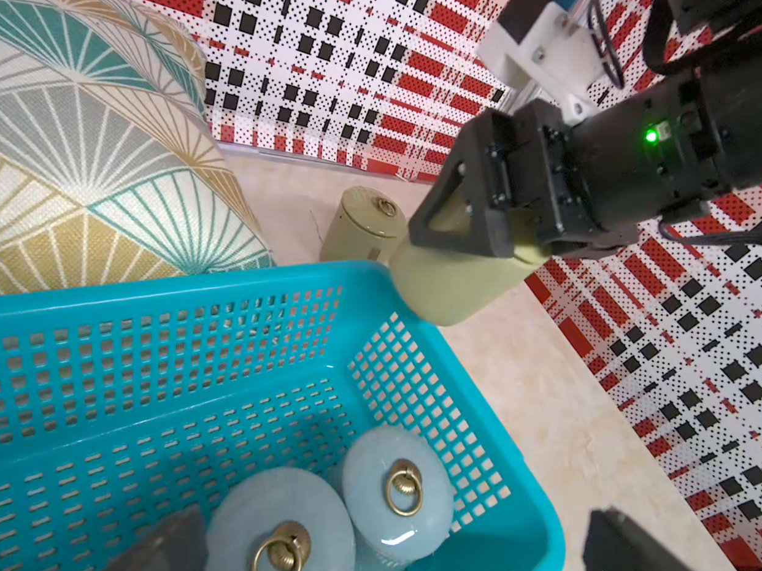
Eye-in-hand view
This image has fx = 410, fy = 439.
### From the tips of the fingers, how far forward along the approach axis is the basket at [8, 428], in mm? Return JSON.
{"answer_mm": 124}

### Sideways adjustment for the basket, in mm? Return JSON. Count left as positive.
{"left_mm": 228}

